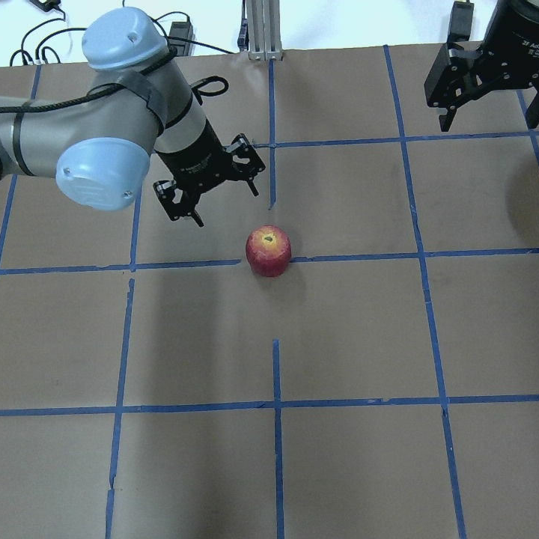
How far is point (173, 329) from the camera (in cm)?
84.1
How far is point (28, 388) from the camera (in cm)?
81.4
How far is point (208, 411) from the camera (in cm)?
78.5
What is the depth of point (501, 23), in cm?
43.0
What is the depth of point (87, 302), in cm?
87.2
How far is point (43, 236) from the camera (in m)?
0.932
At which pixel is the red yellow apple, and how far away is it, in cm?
(268, 247), 83.1 cm
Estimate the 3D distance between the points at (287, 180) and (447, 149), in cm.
29.7
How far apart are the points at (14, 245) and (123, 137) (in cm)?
55.3
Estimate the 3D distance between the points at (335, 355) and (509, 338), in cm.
26.9
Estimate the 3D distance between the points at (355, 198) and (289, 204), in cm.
11.7
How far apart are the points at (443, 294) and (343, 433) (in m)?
0.275
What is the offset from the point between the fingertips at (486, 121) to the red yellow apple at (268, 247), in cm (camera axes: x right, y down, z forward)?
-23.3, 12.5, 26.4
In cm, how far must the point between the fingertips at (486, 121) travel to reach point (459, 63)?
11.6
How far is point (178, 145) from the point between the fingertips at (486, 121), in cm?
34.2
